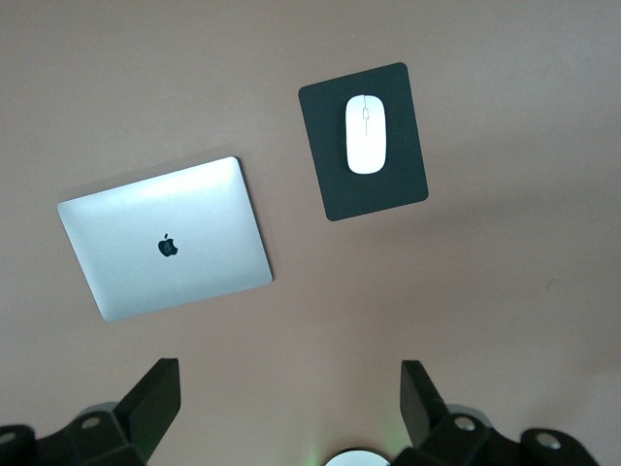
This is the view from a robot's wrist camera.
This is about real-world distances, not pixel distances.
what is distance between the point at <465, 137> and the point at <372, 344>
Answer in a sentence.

The distance separating the point at <465, 137> and the point at <372, 344> is roughly 37cm.

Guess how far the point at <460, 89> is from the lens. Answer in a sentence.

Seen from the camera, the point at <460, 89> lies at a depth of 56cm.

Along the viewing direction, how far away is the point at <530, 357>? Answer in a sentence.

The image puts the point at <530, 357> at a depth of 66cm.

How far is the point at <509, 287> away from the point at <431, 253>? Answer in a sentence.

The point at <509, 287> and the point at <431, 253> sit about 15cm from each other.

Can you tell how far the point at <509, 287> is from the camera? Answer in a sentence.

The point at <509, 287> is at a depth of 63cm.

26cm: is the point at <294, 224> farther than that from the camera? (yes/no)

Yes

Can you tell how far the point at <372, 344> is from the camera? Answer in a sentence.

Relative to the camera, the point at <372, 344> sits at a depth of 65cm.

